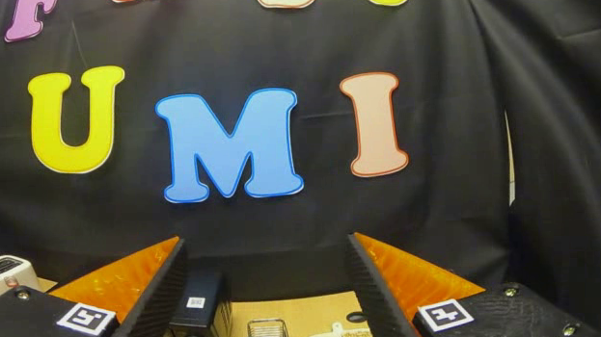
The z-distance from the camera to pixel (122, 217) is 27.5 in.
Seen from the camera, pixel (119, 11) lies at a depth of 25.0 in.
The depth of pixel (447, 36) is 32.0 in.
